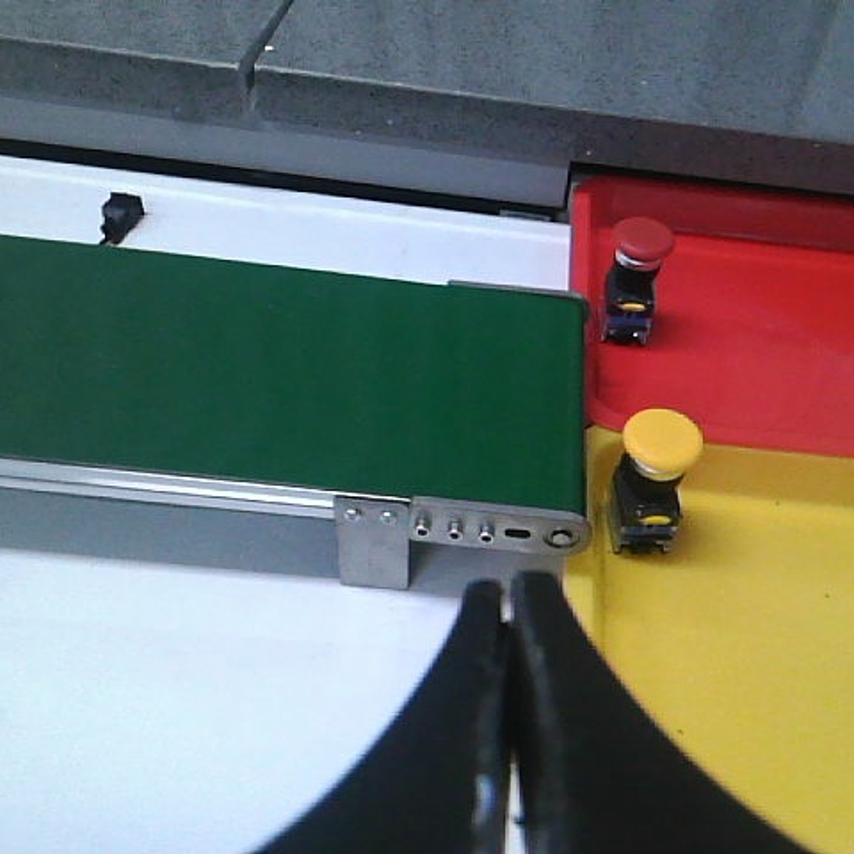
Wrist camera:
How wide is the yellow button located at 662,440, for grasping purposes? (Unit: millimetres) -> Approximately 37mm.
How far should the jaws open to grab the red button located at 643,239? (Unit: millimetres) -> Approximately 35mm.
nearer the camera? the bright yellow plastic tray located at 853,636 or the red tray located at 833,328 -> The bright yellow plastic tray, by the look of it.
What's the distance to the red button located at 643,239 from the camera position? (Unit: millimetres) -> Looks like 514mm.
How far is the red tray located at 833,328 to the red button located at 643,239? (Unit: millimetres) -> Roughly 164mm in a straight line.
